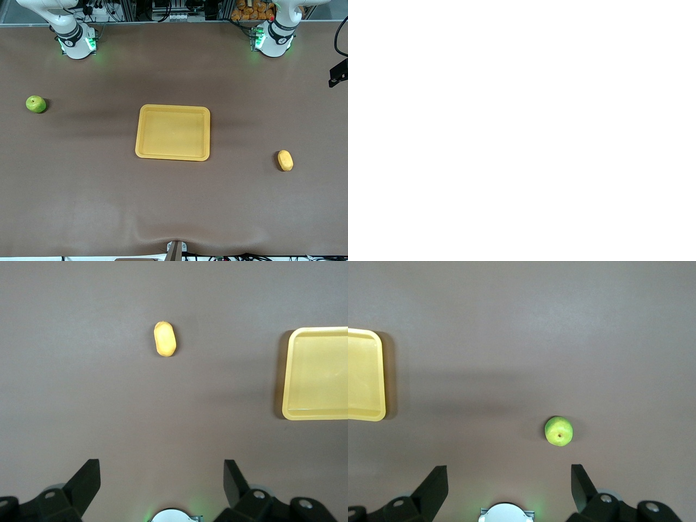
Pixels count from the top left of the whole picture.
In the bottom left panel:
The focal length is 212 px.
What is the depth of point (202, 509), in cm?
70.3
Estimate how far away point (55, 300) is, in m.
0.58
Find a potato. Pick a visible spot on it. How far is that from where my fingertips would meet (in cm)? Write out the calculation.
Where the fingertips would meet: pixel (162, 473), depth ≈ 16.4 cm
Potato: pixel (164, 339), depth ≈ 54.6 cm
Ahead = object depth − fingertip depth = 54.6 − 16.4 = 38.2 cm
Right of the fingertips ≈ -1.9 cm
Down from the fingertips ≈ -20.3 cm
Distance = √(ahead² + right² + down²) = √(38.2² + (-1.9)² + (-20.3)²) = 43.3 cm
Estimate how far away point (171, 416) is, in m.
0.64
